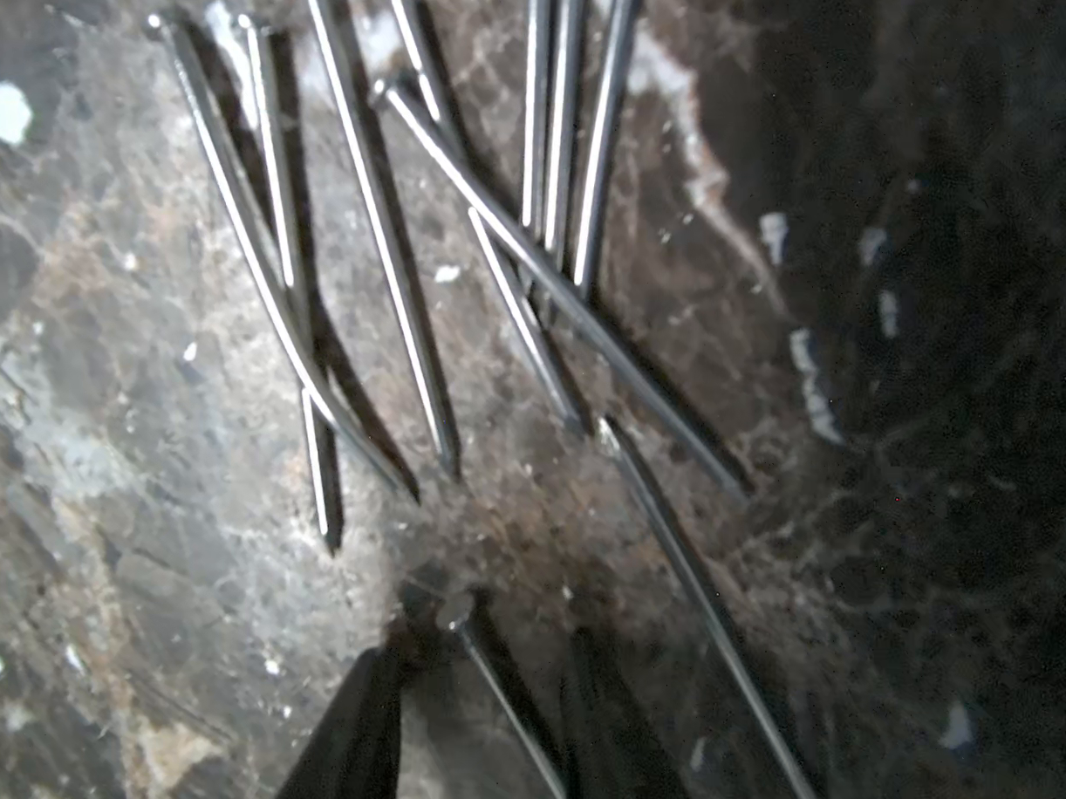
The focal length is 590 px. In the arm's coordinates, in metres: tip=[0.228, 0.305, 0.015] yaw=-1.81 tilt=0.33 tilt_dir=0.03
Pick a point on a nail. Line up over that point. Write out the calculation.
Nail: pixel (415, 328)
Where the gripper would land: (479, 656)
Gap right in the image: about -0.010 m
Gap up in the image: about 0.052 m
Image right, in the arm's axes = (cos(yaw), sin(yaw)) = (cos(-1.81), sin(-1.81)) = (-0.237, -0.972)
Image up, in the arm's axes = (-sin(yaw), cos(yaw)) = (0.972, -0.237)
Move = gap right * image right + gap up * image up = -0.010 * (-0.237, -0.972) + 0.052 * (0.972, -0.237) = (0.053, -0.003) m
Goal = tip + move = (0.228, 0.305) + (0.053, -0.003) = (0.281, 0.302) m
Distance to move = sqrt(0.053^2 + (-0.003)^2) = 0.053 m
Lined up before moving (within 0.02 m)? 0.053 >= 0.02, so no
